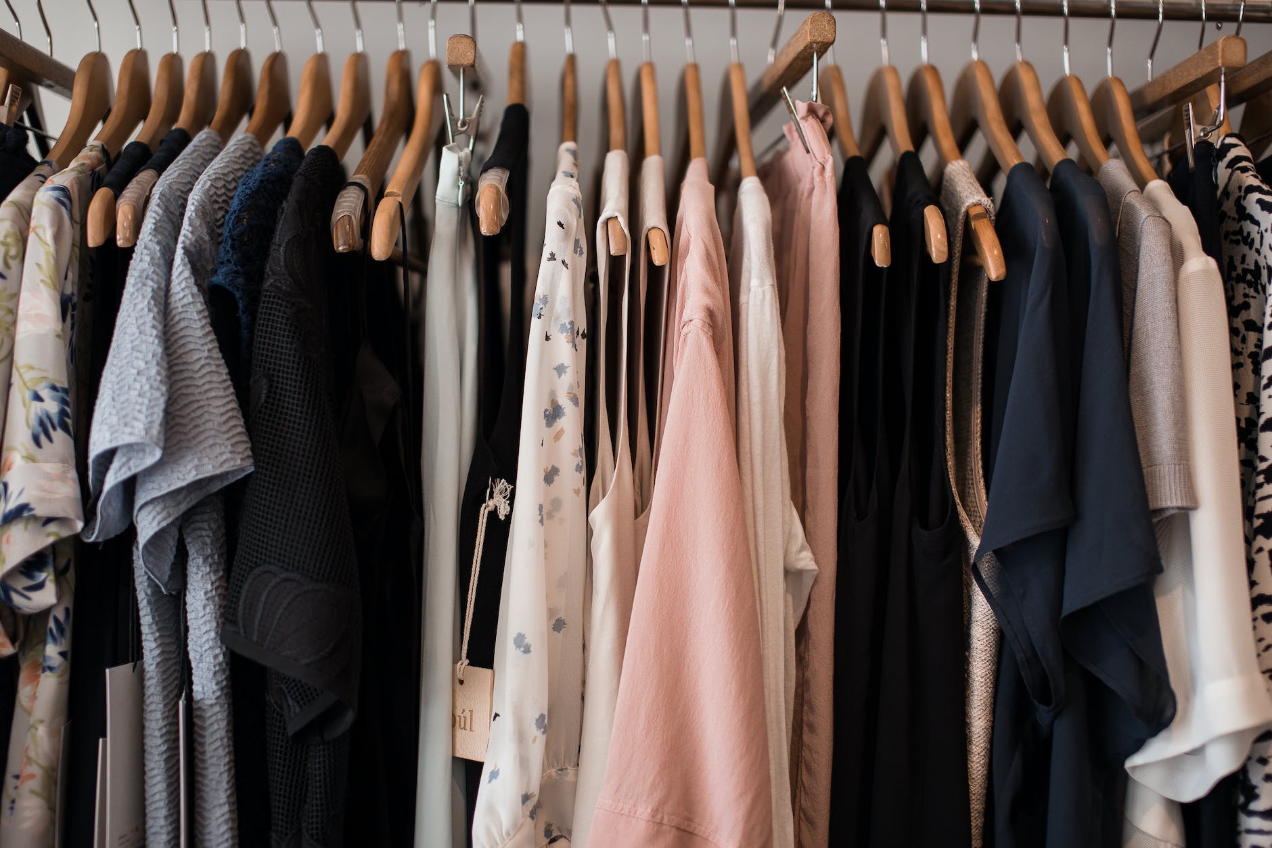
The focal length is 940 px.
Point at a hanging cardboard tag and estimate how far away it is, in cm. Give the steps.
Position in the image: (471, 712)
Opposite edges: (467, 759), (475, 666)
Apparent size = √((475 − 467)² + (759 − 666)²) = 93 px
Physical size ≈ 8.4 cm
Depth = focal length × physical size ÷ apparent size = 940 × 8.4 ÷ 93 = 84.9 cm
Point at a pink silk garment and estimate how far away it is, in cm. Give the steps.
Position in the image: (692, 597)
Opposite edges: (687, 847), (702, 160)
Apparent size = √((702 − 687)² + (847 − 160)²) = 687 px
Physical size ≈ 57.6 cm
Depth = focal length × physical size ÷ apparent size = 940 × 57.6 ÷ 687 = 78.8 cm
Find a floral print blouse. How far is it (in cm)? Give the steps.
Position in the image: (544, 557)
Opposite edges: (519, 847), (570, 144)
Apparent size = √((570 − 519)² + (847 − 144)²) = 705 px
Physical size ≈ 62.5 cm
Depth = focal length × physical size ÷ apparent size = 940 × 62.5 ÷ 705 = 83.3 cm
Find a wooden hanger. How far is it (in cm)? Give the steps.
Position in the image: (410, 155)
Opposite edges: (379, 260), (435, 3)
Apparent size = √((435 − 379)² + (260 − 3)²) = 263 px
Physical size ≈ 24.9 cm
Depth = focal length × physical size ÷ apparent size = 940 × 24.9 ÷ 263 = 89.0 cm
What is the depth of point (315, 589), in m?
0.741
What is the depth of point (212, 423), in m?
0.765
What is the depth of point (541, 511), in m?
0.817
